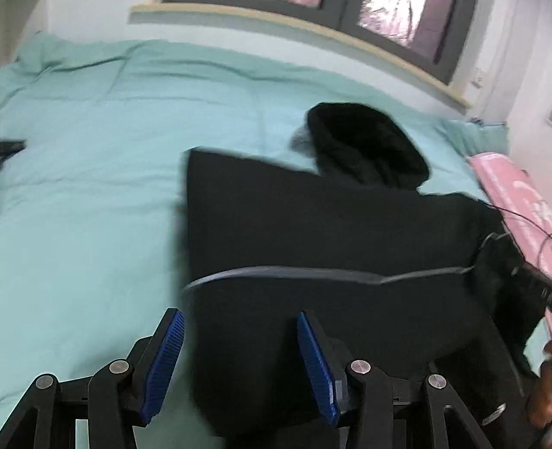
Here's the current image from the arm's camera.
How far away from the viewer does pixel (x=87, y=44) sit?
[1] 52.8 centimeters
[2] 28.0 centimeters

1

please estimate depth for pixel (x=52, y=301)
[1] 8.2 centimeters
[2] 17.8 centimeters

2

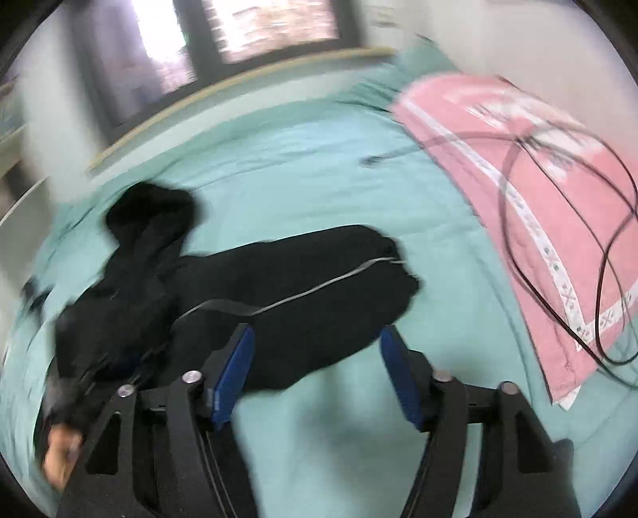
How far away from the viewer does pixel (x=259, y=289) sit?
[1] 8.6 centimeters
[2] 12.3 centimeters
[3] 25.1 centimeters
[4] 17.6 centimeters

3

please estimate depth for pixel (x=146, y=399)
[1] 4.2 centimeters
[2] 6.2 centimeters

2

